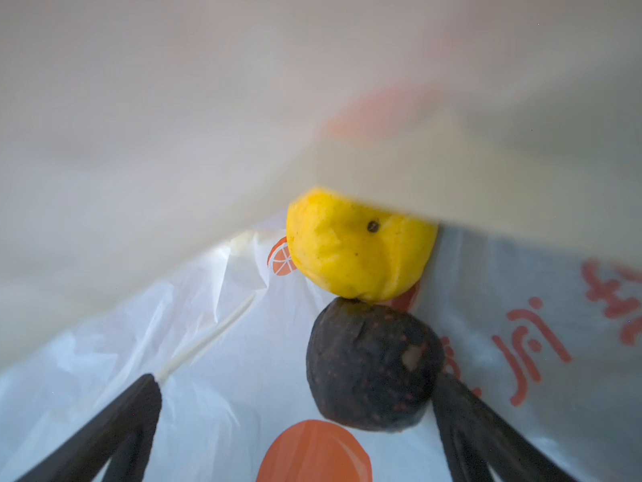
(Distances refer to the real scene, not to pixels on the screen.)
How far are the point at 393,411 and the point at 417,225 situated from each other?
68mm

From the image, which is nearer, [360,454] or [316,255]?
[316,255]

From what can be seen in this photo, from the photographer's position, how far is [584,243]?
0.101m

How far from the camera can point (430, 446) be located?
13.4 centimetres

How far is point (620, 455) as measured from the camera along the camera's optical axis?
94mm

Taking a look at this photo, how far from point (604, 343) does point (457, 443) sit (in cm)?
5.8

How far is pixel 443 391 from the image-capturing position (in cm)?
9.4

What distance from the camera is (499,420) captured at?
7.6 centimetres

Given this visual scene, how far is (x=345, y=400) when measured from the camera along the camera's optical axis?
0.097m

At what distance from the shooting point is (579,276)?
0.102 m

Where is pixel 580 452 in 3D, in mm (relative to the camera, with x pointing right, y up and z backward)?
(87, -67, -101)

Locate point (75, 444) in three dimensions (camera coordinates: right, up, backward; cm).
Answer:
(-5.9, -4.5, -6.1)

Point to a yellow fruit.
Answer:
[359,247]

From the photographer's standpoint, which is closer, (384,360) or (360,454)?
(384,360)

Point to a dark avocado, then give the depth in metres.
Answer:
(376, 368), 0.097 metres

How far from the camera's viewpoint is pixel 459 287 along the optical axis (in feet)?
0.437

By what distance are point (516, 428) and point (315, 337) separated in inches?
3.34

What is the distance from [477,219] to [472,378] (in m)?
0.067

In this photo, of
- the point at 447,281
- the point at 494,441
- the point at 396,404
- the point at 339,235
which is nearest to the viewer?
the point at 494,441
